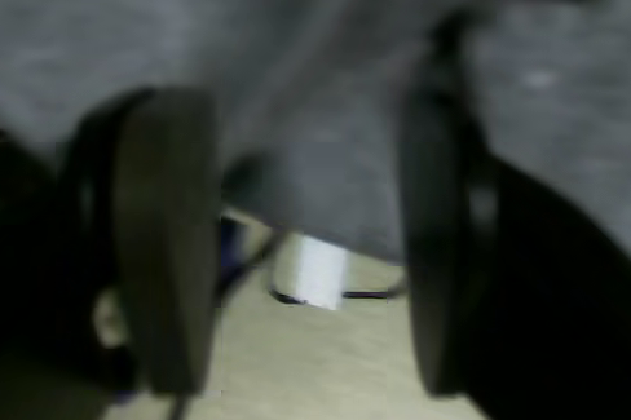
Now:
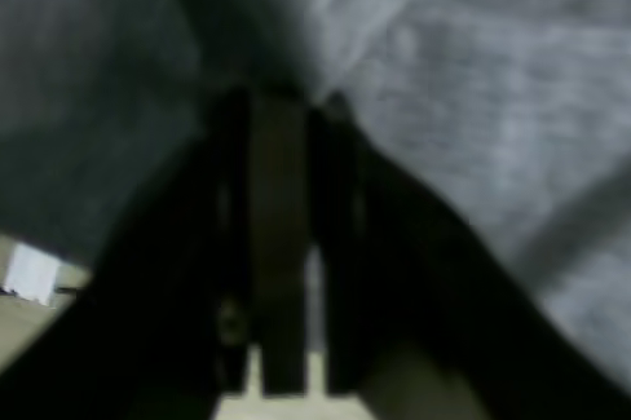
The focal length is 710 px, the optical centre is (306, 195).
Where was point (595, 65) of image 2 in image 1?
out of view
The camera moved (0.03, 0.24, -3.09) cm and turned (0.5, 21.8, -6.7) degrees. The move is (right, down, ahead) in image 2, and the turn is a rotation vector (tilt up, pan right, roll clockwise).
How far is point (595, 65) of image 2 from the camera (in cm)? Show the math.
Same point in image 1: out of view, so can't triangulate
Estimated depth: about 15.8 cm
